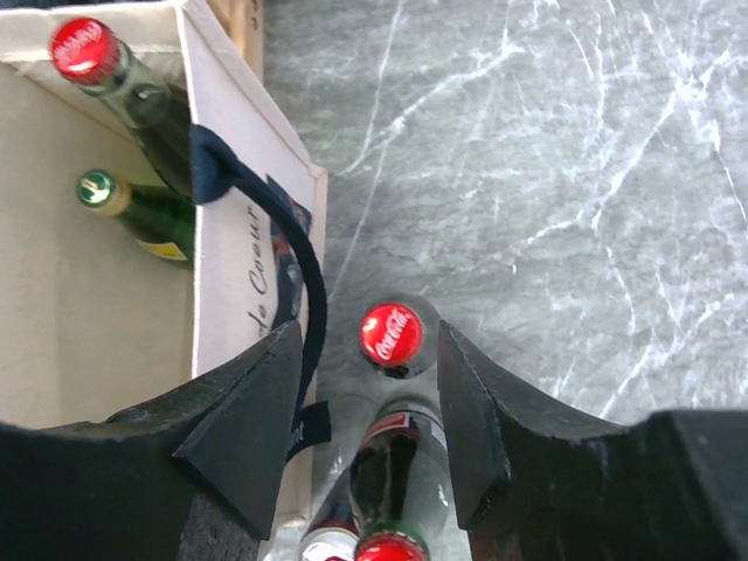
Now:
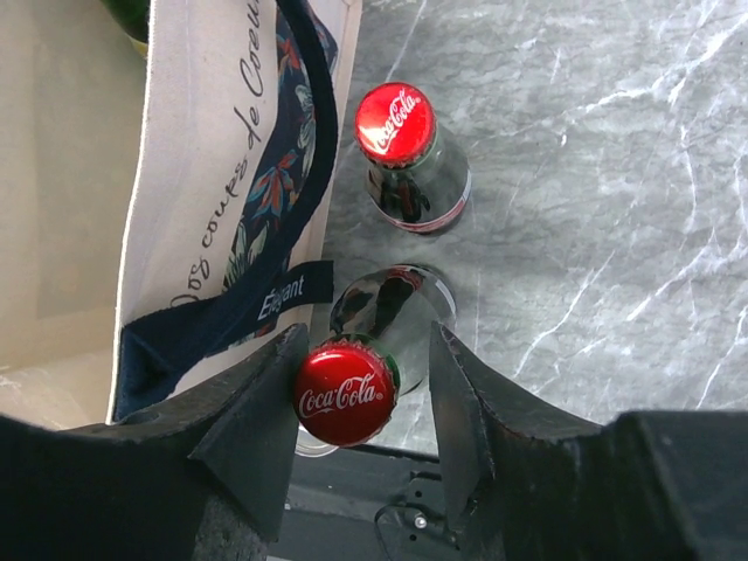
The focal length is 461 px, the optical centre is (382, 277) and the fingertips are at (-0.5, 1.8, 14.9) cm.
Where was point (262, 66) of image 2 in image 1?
[264, 267]
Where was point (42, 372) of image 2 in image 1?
out of view
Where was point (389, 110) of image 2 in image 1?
[387, 325]
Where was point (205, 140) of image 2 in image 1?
[232, 349]
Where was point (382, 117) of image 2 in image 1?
[382, 331]
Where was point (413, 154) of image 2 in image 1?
[410, 356]
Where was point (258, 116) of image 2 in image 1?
[265, 309]
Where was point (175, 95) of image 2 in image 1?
[213, 326]
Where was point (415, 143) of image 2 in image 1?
[411, 347]
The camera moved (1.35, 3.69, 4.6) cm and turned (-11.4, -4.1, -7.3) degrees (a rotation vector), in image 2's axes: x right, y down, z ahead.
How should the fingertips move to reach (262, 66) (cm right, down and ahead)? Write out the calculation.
In image 1: (264, 267)
Lens distortion: small
Corrected for the turn = (264, 267) rotated by (11.4, 4.1, 7.3) degrees = (304, 162)
Shift in y = 162 − 66 = 96 px
Pixels from centre = 162 − 277 = -115 px
Depth = (focal length × move down − pixels from centre × move ahead) ÷ shift = (461 × 3.69 − (-115) × 4.6) ÷ 96 = (1701.09 − (-529)) ÷ 96 = 2230.09 ÷ 96 = 23.2 cm
Right of the camera ≈ -6.1 cm
Down from the camera ≈ -10.8 cm
From the fingertips = (right, down, depth) − fingertips = (-6.1, -10.8, 23.2) − (-0.5, 1.8, 14.9) = (-5.6, -12.6, 8.3) cm
If I closed now, would that point be between the fingertips? no
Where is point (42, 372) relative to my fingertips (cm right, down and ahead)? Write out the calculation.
In image 1: out of view, so can't triangulate
Depth ≈ 22.2 cm
Right of the camera ≈ -16.6 cm
Down from the camera ≈ 4.6 cm
From the fingertips = (right, down, depth) − fingertips = (-16.6, 4.6, 22.2) − (-0.5, 1.8, 14.9) = (-16.1, 2.8, 7.3) cm
If I closed now, would that point be between the fingertips? no
